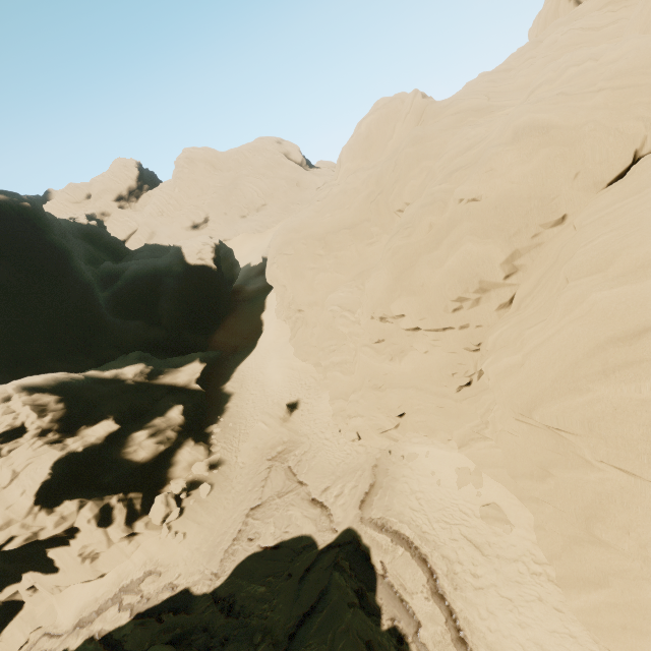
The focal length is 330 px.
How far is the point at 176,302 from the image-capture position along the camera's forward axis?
1619 inches

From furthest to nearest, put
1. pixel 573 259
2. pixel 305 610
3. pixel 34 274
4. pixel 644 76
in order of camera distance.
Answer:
pixel 34 274, pixel 305 610, pixel 644 76, pixel 573 259

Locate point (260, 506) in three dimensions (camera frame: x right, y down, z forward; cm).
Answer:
(-364, 1017, 1833)

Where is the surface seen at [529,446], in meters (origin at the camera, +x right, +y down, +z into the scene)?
(6.34, 3.75, 10.12)

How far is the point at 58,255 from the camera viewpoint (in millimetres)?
33531

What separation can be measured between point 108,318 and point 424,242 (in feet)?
123

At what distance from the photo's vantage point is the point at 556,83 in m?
12.3

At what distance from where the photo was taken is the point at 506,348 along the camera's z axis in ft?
34.5

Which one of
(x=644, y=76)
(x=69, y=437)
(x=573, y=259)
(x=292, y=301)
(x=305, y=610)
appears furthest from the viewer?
(x=292, y=301)

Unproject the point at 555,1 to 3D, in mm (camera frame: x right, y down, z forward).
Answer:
(18823, -26469, 26594)

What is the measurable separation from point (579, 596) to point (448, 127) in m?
20.4

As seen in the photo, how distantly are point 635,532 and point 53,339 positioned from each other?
42.2m

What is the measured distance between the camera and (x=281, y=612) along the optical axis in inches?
523

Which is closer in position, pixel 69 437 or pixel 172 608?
pixel 172 608

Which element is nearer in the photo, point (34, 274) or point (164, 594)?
point (164, 594)

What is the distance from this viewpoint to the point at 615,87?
10250mm

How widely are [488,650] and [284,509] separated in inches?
407

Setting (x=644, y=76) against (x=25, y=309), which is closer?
(x=644, y=76)

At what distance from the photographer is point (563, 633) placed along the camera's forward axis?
955 cm

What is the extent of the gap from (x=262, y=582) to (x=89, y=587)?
37.9 feet

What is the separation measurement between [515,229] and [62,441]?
27.1 meters

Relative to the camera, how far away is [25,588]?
18.6m

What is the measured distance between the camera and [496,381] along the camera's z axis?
34.4ft
